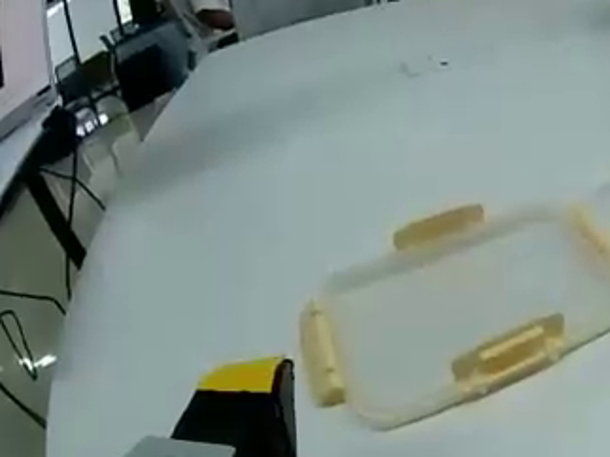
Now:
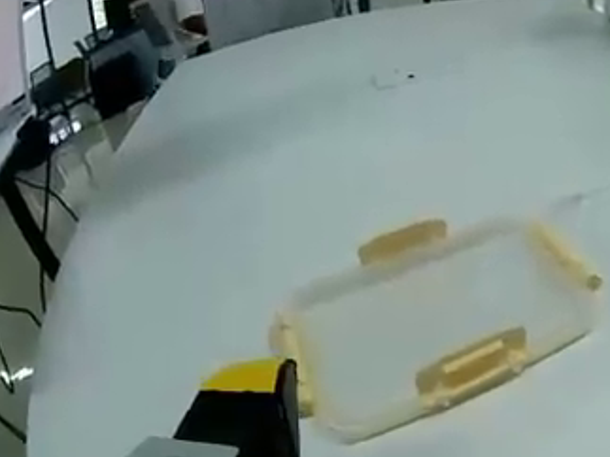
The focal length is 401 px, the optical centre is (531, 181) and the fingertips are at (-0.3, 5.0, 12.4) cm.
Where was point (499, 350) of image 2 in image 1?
[538, 337]
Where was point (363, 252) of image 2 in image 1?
[398, 237]
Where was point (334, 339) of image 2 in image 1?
[366, 326]
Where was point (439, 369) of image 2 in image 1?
[476, 355]
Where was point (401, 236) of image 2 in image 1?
[436, 222]
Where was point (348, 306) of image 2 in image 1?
[381, 293]
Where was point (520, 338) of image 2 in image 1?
[558, 326]
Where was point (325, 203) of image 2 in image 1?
[357, 189]
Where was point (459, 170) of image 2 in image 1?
[495, 157]
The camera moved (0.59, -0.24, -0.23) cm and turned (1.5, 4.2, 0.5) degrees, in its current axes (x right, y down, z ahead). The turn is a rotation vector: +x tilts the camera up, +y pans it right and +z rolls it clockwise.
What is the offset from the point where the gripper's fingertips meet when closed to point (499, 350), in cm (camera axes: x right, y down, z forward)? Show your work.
Match in image 1: (538, 337)
Lens distortion: too large to triangulate
Depth ≈ 18.2 cm
Right of the camera ≈ -1.6 cm
Down from the camera ≈ 8.2 cm
Offset = (right, down, depth) - fingertips = (-1.6, 8.2, 18.2) - (-0.3, 5.0, 12.4) = (-1.3, 3.2, 5.8) cm
Between the fingers? no
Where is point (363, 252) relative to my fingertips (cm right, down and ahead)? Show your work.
Match in image 1: (398, 237)
Lens distortion: too large to triangulate
Depth ≈ 22.6 cm
Right of the camera ≈ -10.2 cm
Down from the camera ≈ 4.3 cm
Offset = (right, down, depth) - fingertips = (-10.2, 4.3, 22.6) - (-0.3, 5.0, 12.4) = (-9.9, -0.7, 10.2) cm
Between the fingers? no
